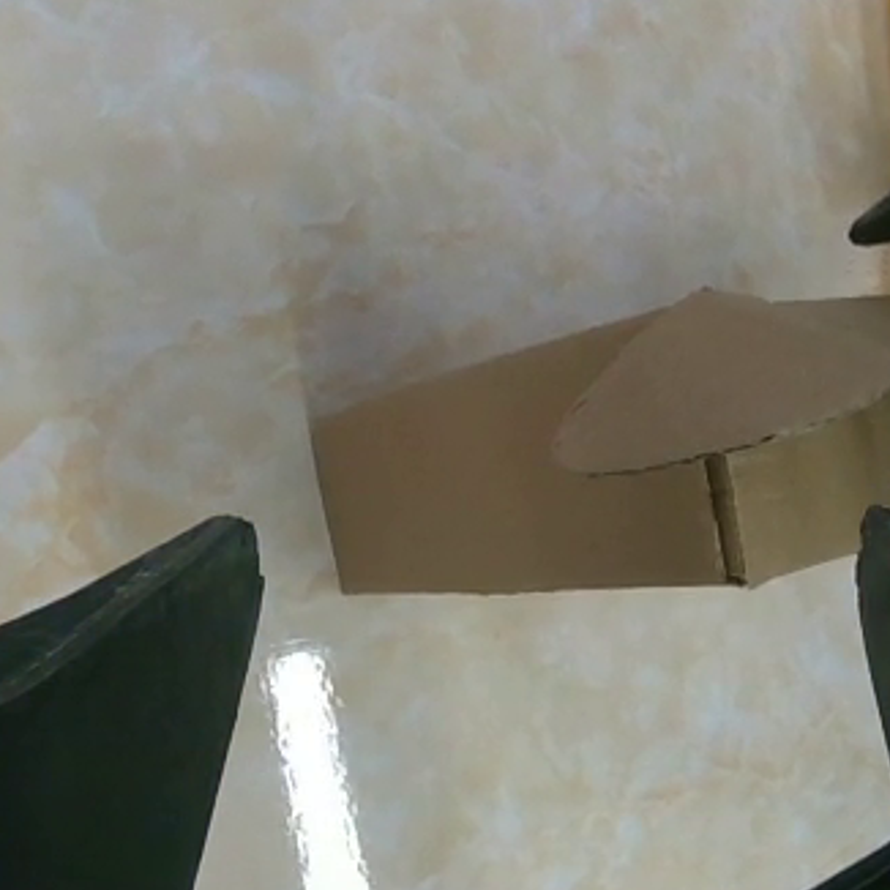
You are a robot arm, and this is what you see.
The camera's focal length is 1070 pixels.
Please estimate the fingertips' distance from the cardboard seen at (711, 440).
Around 5.4 centimeters, I'd say.
